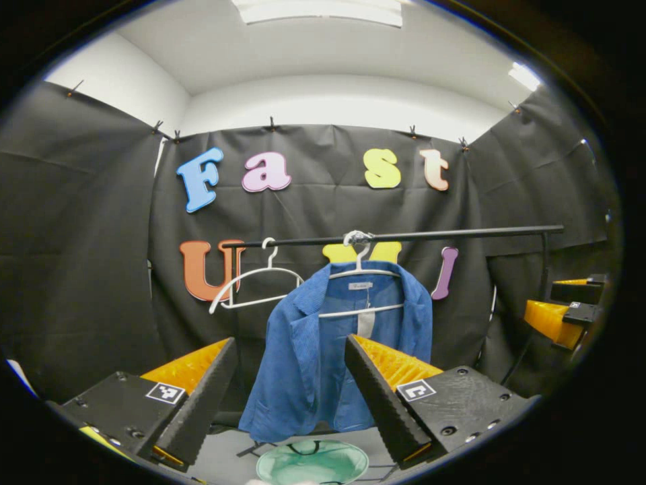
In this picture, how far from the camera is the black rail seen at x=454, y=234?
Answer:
roughly 33.5 cm
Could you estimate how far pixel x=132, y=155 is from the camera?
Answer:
roughly 62.5 cm
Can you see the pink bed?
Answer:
no
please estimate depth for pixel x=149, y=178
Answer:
roughly 74.0 cm
